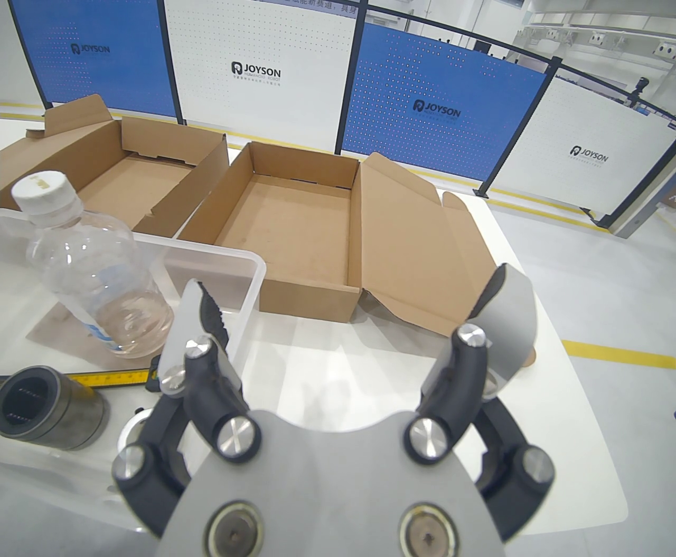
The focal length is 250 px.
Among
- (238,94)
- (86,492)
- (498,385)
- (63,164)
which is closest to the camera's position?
(498,385)

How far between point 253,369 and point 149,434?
0.678 ft

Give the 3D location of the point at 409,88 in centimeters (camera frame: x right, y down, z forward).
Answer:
(57.9, -142.6, 195.4)

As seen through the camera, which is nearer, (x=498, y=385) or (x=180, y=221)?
(x=498, y=385)

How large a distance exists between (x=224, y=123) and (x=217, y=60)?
49.4cm

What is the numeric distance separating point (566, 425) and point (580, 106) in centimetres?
274.5

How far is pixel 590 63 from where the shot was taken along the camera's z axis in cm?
215.8

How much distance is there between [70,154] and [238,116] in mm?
2268

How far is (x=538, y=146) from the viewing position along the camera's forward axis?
212.0 centimetres

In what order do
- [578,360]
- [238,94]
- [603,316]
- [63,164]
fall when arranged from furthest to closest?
[238,94]
[603,316]
[578,360]
[63,164]

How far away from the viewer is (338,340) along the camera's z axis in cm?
30.3

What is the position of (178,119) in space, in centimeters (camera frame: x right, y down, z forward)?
(-149.5, -140.0, 230.0)

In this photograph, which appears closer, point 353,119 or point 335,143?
point 353,119

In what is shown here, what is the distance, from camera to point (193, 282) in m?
0.108

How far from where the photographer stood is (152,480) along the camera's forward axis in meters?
0.059

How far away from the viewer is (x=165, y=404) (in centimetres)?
7.6

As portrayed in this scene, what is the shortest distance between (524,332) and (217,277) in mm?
260

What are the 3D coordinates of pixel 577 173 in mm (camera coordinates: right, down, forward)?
(2257, -885, 2227)

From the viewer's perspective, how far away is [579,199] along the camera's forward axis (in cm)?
240.6

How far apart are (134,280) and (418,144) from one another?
252.1cm

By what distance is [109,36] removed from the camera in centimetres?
184.0

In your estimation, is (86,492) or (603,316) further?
(603,316)

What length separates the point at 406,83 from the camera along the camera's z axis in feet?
6.337
